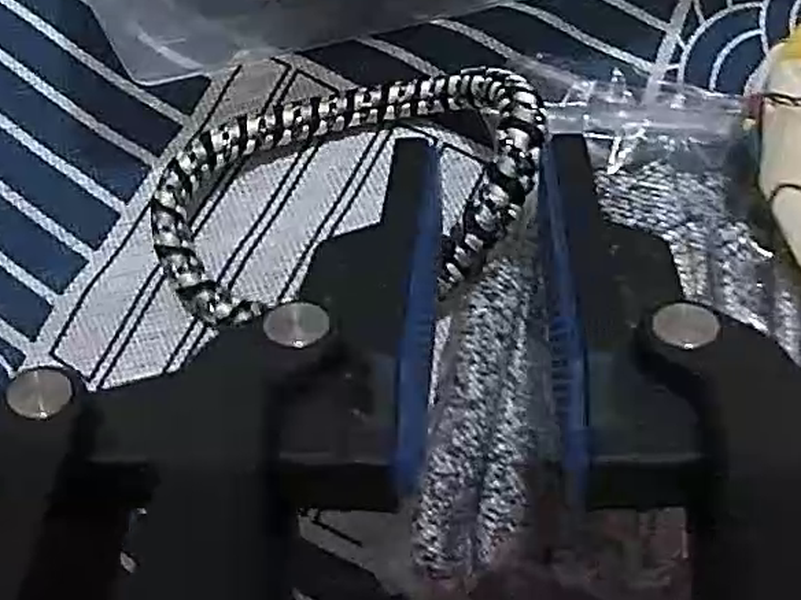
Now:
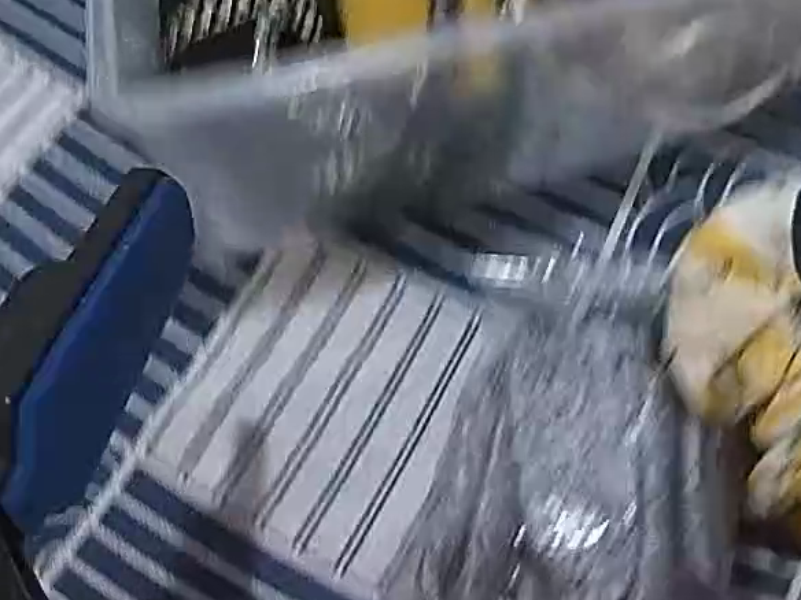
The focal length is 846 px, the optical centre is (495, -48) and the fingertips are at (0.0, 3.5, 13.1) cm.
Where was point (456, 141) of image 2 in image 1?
out of view
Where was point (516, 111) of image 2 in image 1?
out of view
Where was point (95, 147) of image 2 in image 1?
out of view
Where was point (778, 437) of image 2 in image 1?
out of view
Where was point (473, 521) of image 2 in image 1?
[493, 443]
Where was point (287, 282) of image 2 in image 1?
[241, 116]
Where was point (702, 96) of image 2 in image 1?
out of view
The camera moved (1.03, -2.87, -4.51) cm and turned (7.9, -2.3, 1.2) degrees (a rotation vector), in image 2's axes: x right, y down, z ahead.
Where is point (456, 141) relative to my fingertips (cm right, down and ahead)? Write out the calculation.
In image 1: out of view, so can't triangulate
Depth: about 18.1 cm
Right of the camera = (x - centre x) * depth / focal length = (456 - 495) * 18.1 / 846 = -0.8 cm
Down from the camera = (y - centre y) * depth / focal length = (141 - (-48)) * 18.1 / 846 = 4.0 cm
From the fingertips = (right, down, depth) - fingertips = (-0.8, 4.0, 18.1) - (0.0, 3.5, 13.1) = (-0.8, 0.5, 5.0) cm
Would closing now pinch that exact spot? no
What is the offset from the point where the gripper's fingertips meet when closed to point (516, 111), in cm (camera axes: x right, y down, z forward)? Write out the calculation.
In image 1: out of view, so can't triangulate
Depth: about 18.0 cm
Right of the camera = (x - centre x) * depth / focal length = (516 - 495) * 18.0 / 846 = 0.4 cm
Down from the camera = (y - centre y) * depth / focal length = (111 - (-48)) * 18.0 / 846 = 3.4 cm
From the fingertips = (right, down, depth) - fingertips = (0.4, 3.4, 18.0) - (0.0, 3.5, 13.1) = (0.4, -0.1, 4.9) cm
Would closing now pinch that exact spot? no
